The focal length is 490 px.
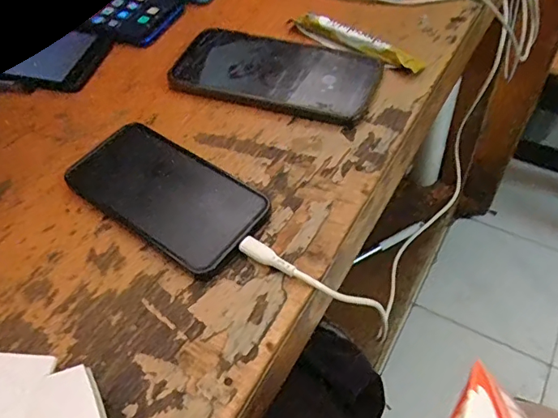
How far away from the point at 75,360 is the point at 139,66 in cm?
27.2

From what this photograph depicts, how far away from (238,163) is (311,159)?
0.053 meters

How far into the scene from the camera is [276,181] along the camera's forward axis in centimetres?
34.7

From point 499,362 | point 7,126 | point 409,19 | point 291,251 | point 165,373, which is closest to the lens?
point 165,373

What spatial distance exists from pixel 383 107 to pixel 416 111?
2.6 centimetres

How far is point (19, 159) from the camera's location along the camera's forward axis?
0.369 metres

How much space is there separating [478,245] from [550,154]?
0.283 m

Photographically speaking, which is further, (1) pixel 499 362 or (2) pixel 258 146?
(1) pixel 499 362

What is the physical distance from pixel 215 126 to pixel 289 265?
144mm

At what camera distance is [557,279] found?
3.761 ft

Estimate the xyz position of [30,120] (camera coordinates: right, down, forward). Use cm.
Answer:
(-20.3, -7.2, 39.8)

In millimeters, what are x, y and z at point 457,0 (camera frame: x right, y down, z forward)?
(160, -188, 440)

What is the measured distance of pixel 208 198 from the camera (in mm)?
332

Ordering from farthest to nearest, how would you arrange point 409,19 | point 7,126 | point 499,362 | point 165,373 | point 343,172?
point 499,362 > point 409,19 > point 7,126 > point 343,172 > point 165,373

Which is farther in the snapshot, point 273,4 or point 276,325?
point 273,4

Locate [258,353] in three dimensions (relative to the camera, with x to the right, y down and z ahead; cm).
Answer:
(-1.2, 8.1, 27.3)

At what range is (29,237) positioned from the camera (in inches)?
13.14

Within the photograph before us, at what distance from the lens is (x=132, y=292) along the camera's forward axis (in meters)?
0.301

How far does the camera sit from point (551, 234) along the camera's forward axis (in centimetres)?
118.7

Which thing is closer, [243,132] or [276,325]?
[276,325]

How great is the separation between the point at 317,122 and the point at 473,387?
0.232 m

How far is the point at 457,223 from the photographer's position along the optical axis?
117.7 centimetres

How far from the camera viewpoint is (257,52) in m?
0.422
